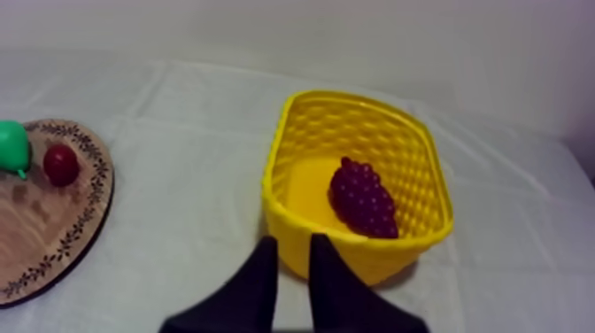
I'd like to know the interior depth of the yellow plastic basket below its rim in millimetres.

105

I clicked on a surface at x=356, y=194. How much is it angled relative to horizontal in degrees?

40

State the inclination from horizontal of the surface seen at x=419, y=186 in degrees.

74

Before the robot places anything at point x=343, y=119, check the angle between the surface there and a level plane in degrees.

87

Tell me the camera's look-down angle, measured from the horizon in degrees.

44

